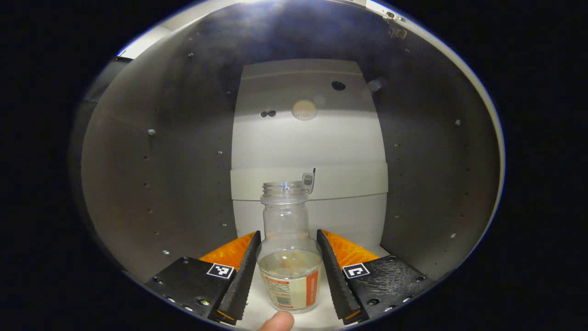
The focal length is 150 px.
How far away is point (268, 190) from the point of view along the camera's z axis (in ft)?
0.382

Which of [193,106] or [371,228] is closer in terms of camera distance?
[193,106]

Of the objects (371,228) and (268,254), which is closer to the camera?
(268,254)

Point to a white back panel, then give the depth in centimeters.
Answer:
[307, 142], 28.4 centimeters

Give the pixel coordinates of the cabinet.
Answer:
(152, 183)

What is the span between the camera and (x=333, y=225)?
260 millimetres

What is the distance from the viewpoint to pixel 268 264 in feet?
0.305

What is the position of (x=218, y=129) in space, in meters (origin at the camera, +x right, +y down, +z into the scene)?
(-0.147, -0.082, 0.251)

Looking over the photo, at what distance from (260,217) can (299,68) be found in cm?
43.0

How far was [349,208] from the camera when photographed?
0.261 metres

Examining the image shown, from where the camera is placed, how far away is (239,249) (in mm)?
98

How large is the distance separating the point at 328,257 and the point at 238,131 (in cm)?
31.4

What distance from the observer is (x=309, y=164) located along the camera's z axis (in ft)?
0.913

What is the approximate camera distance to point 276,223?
11.0 cm

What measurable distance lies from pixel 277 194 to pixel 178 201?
0.146 m

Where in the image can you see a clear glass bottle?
(289, 276)

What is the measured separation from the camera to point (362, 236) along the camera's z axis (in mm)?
251

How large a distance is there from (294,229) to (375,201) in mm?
223

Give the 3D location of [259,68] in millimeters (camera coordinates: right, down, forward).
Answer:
(-97, -319, 320)

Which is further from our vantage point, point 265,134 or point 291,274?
point 265,134
